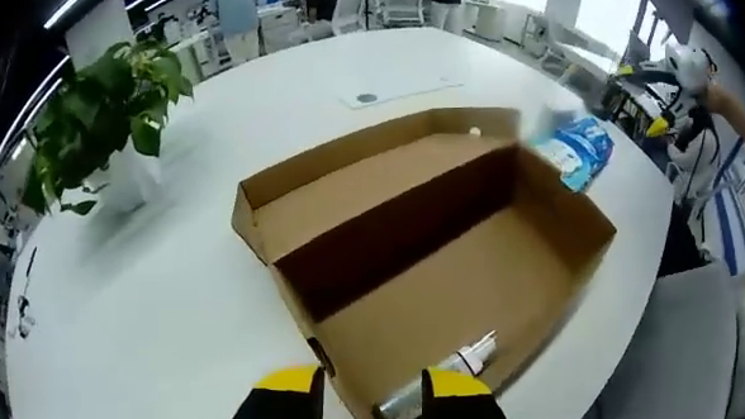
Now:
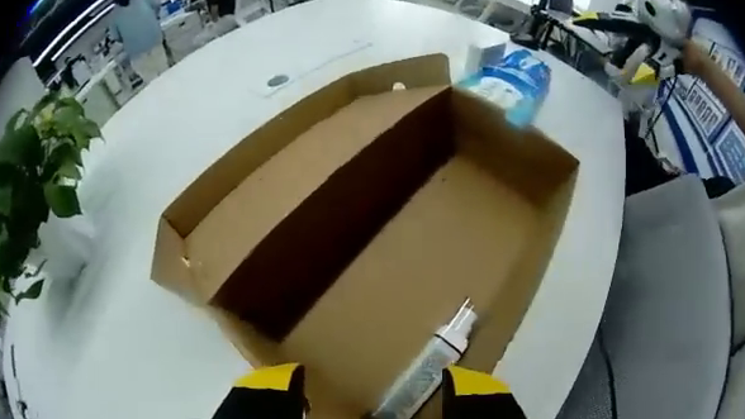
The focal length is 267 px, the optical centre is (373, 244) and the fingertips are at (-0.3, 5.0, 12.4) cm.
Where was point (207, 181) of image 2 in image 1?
[288, 167]
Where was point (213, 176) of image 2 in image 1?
[295, 164]
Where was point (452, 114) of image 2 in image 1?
[516, 168]
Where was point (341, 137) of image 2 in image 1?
[416, 163]
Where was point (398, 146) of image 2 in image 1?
[461, 185]
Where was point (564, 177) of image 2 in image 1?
[600, 245]
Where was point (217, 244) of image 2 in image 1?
[285, 223]
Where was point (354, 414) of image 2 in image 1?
[366, 402]
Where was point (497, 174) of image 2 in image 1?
[543, 230]
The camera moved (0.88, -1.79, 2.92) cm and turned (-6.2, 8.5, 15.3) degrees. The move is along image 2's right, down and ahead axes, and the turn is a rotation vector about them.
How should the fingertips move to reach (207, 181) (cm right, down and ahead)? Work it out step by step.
Match in image 1: (288, 167)
Lens distortion: too large to triangulate
Estimated depth: about 24.0 cm
Right of the camera: about -17.9 cm
Down from the camera: about -6.8 cm
Offset = (right, down, depth) - fingertips = (-17.9, -6.8, 24.0) - (-0.3, 5.0, 12.4) = (-17.6, -11.8, 11.6) cm
If I closed now, would that point be between the fingertips? no
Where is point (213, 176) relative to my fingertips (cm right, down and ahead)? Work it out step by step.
Match in image 1: (295, 164)
Lens distortion: too large to triangulate
Estimated depth: about 24.3 cm
Right of the camera: about -17.2 cm
Down from the camera: about -7.4 cm
Offset = (right, down, depth) - fingertips = (-17.2, -7.4, 24.3) - (-0.3, 5.0, 12.4) = (-16.9, -12.4, 11.9) cm
If I closed now, would that point be between the fingertips? no
